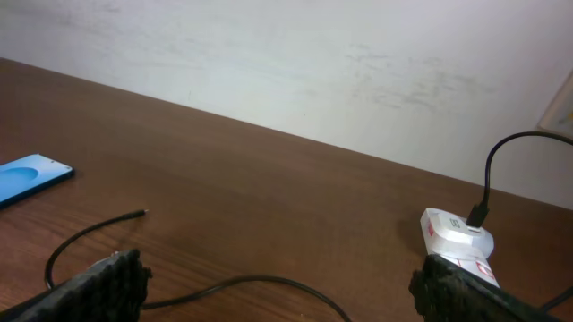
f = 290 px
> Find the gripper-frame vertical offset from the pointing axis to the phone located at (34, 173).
0.097 metres down
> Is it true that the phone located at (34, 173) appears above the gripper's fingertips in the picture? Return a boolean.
true
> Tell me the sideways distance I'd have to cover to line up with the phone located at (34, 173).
0.322 metres left
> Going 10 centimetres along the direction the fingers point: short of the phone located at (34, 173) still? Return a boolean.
true
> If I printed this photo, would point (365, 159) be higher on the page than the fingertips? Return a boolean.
true
